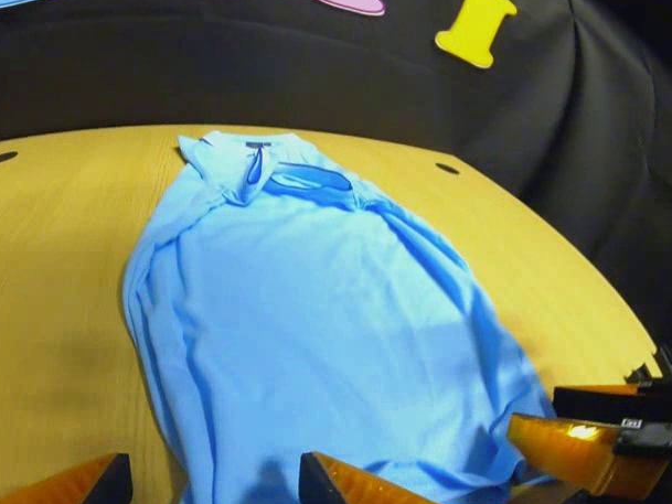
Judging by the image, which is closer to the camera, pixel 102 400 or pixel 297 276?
pixel 102 400

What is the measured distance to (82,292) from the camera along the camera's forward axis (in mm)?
197

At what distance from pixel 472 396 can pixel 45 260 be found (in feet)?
1.11

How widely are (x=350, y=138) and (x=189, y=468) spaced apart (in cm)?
69.4

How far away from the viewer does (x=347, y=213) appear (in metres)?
0.37

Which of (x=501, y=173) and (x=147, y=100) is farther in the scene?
(x=501, y=173)

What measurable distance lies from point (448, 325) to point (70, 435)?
0.27 m

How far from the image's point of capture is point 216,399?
15.7 cm

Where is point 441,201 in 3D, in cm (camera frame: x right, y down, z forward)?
(16.2, -8.8, 51.6)

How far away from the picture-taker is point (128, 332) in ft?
0.60

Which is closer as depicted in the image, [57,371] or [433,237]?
[57,371]

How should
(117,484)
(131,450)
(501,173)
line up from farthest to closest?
(501,173), (131,450), (117,484)

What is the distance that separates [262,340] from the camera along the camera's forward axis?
205 millimetres

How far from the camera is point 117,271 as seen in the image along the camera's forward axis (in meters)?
0.22

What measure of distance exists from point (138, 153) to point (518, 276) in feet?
1.70

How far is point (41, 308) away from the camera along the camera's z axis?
0.17m

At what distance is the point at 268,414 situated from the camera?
0.535ft

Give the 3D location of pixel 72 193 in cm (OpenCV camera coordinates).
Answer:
(-27.4, -8.5, 30.6)

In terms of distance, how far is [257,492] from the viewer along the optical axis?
124mm

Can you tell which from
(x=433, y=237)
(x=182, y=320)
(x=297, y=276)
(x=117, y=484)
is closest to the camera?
(x=117, y=484)

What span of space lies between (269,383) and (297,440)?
0.04m

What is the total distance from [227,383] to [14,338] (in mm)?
142

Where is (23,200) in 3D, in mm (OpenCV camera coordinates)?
(-329, -83, 279)
